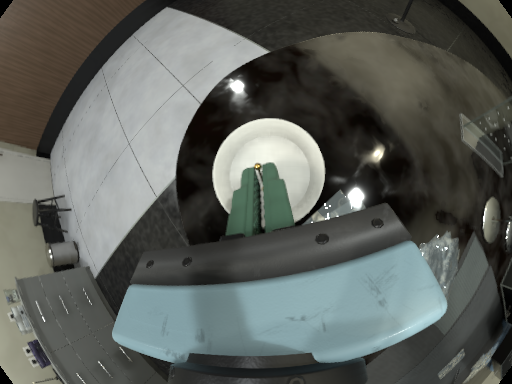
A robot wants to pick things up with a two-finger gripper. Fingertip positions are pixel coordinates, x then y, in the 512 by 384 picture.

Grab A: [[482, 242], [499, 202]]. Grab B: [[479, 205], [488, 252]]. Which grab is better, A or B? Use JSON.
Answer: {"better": "A", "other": "slips"}

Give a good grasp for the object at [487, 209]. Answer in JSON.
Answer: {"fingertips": [[485, 196], [495, 242]]}

